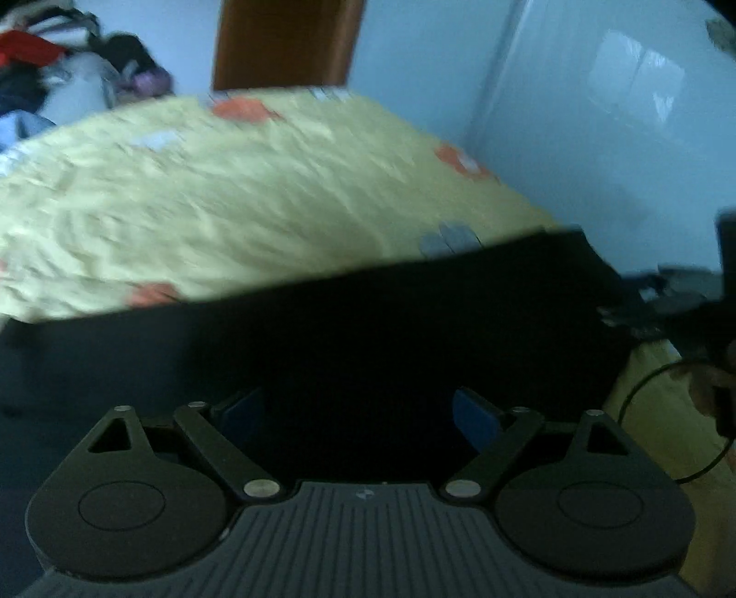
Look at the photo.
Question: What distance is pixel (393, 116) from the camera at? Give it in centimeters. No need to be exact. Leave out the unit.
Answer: 50

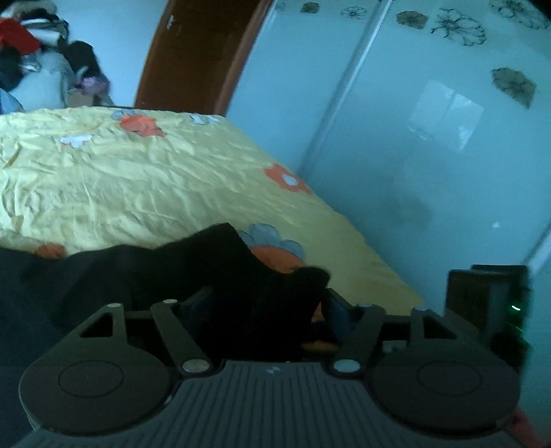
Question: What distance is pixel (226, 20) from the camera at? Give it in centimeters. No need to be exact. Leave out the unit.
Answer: 177

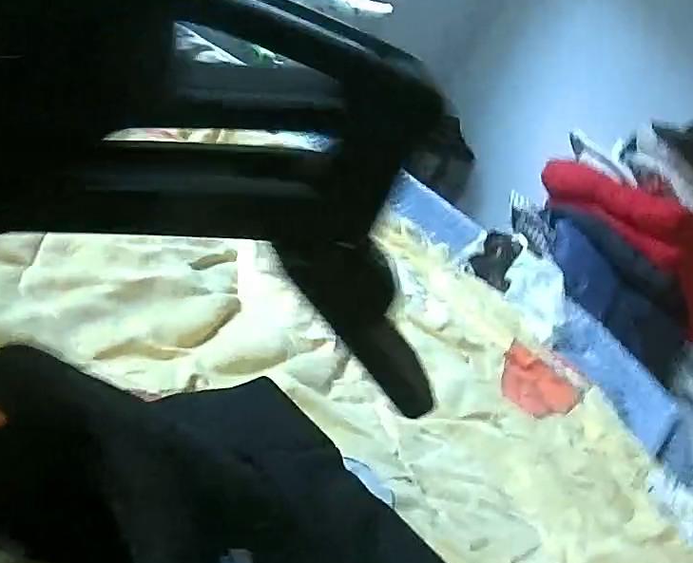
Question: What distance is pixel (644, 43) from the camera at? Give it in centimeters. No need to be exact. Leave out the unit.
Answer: 256

